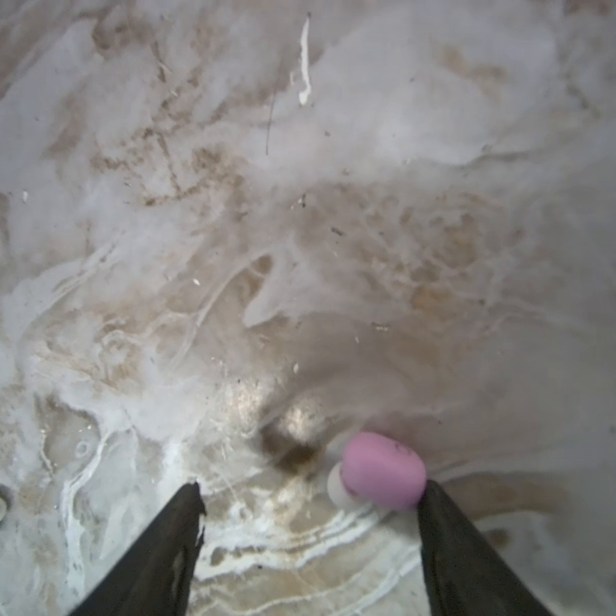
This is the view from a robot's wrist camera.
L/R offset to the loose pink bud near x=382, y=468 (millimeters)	20 to the right
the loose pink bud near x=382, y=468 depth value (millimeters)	90
